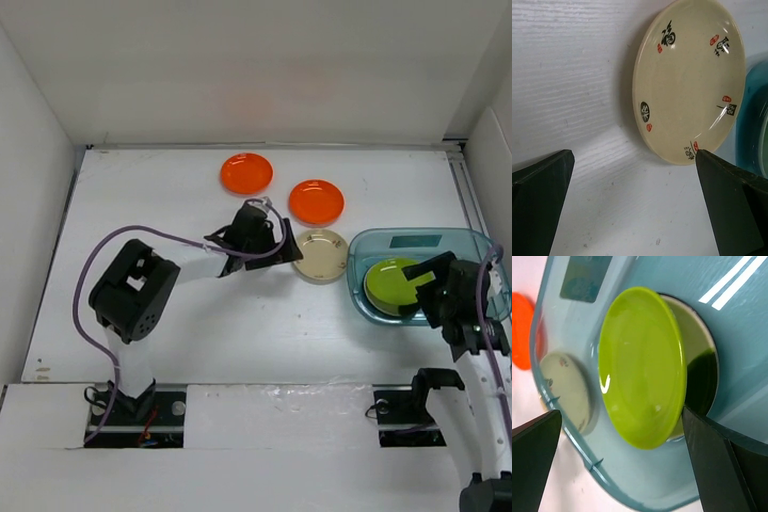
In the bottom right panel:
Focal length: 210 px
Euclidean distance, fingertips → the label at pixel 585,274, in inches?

approx. 6.5 inches

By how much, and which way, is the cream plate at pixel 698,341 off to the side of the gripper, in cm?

right 6.6 centimetres

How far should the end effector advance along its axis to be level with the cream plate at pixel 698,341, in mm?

approx. 65 millimetres

